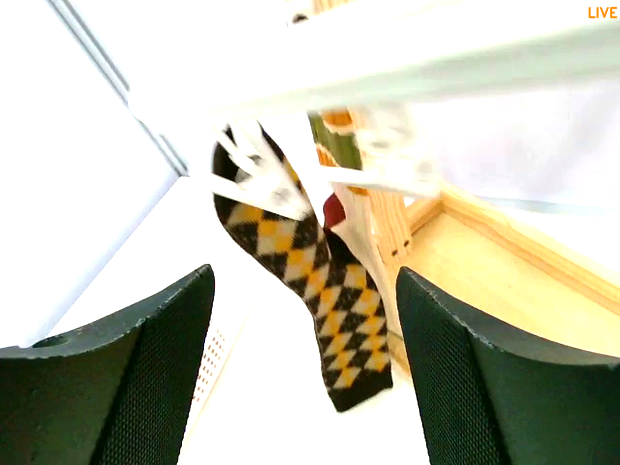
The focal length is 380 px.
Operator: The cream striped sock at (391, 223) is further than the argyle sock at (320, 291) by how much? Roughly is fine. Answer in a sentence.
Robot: The extra depth of the cream striped sock at (391, 223) over the argyle sock at (320, 291) is 19 cm.
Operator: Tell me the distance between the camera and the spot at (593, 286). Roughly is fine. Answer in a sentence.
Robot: The distance between the lens and the spot at (593, 286) is 41 cm.
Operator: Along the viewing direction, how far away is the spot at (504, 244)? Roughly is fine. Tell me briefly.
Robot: The depth of the spot at (504, 244) is 49 cm.
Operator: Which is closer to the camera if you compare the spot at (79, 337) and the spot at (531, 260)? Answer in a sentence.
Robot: Of the spot at (79, 337) and the spot at (531, 260), the one in front from the camera's view is the spot at (79, 337).
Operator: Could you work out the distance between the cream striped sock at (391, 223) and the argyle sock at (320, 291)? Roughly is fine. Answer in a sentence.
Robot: From the cream striped sock at (391, 223) to the argyle sock at (320, 291) it is 22 cm.
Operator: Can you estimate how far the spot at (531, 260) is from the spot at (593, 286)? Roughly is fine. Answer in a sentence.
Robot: Between the spot at (593, 286) and the spot at (531, 260), the distance is 7 cm.
